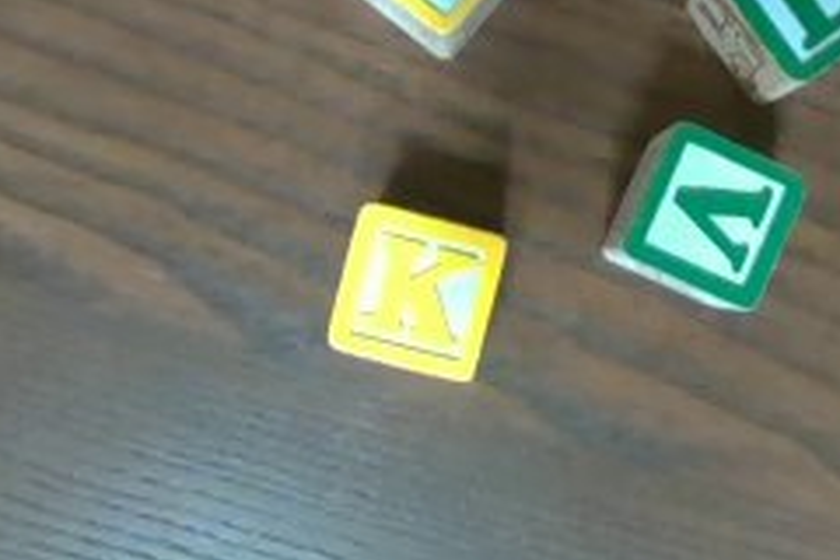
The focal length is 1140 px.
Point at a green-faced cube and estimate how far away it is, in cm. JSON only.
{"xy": [712, 201], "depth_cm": 23.0}
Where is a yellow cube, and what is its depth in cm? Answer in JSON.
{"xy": [425, 267], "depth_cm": 22.6}
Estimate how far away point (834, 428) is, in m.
0.262
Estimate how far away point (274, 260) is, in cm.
25.4
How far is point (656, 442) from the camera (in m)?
0.259
